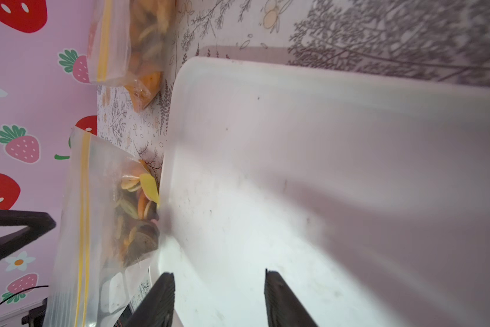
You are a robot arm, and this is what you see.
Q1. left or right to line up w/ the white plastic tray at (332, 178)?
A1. Right.

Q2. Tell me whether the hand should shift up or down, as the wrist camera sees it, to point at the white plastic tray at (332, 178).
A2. Up.

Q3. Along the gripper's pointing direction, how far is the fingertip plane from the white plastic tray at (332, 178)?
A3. About 2.7 cm.

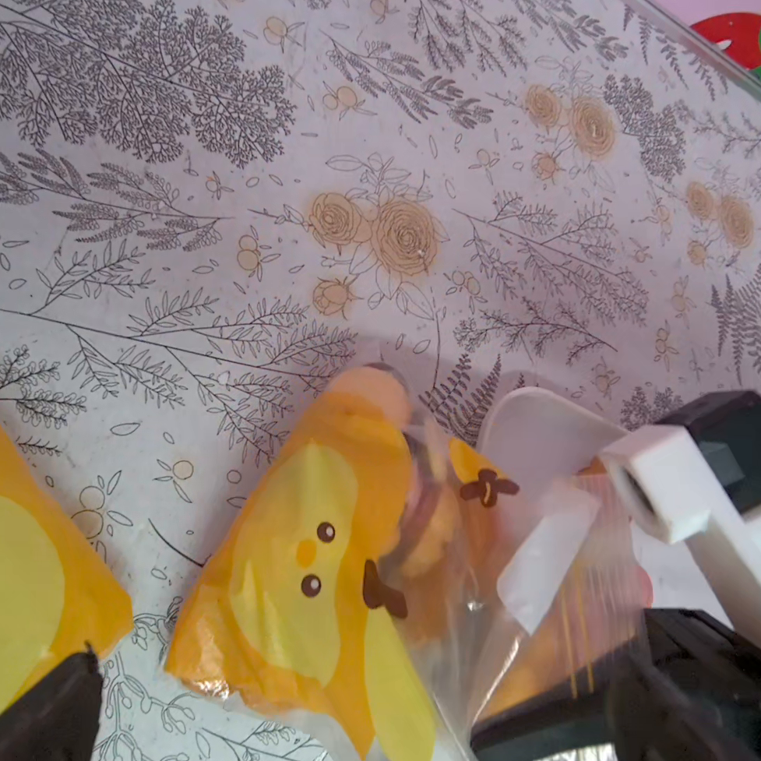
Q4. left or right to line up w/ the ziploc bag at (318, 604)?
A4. Left.

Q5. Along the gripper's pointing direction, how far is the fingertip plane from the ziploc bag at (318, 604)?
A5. About 7.0 cm.

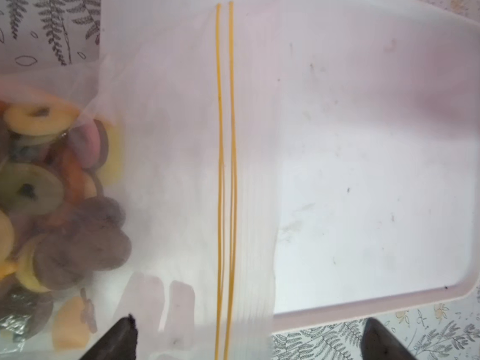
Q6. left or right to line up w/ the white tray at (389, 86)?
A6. Right.

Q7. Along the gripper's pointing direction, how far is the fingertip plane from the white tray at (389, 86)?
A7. About 20.3 cm.

